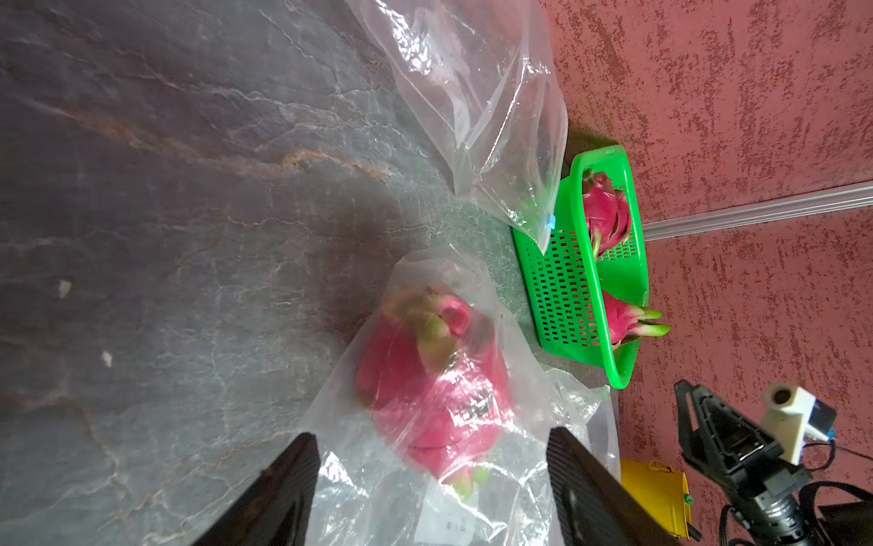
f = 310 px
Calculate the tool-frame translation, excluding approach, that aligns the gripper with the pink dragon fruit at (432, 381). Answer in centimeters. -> Left by 0.1 cm, down by 2.1 cm
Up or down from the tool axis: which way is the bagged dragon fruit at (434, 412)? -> Down
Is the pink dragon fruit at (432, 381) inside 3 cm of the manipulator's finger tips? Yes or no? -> No
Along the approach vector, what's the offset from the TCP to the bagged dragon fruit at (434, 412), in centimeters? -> ~4.1 cm
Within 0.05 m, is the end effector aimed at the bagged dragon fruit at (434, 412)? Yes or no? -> Yes
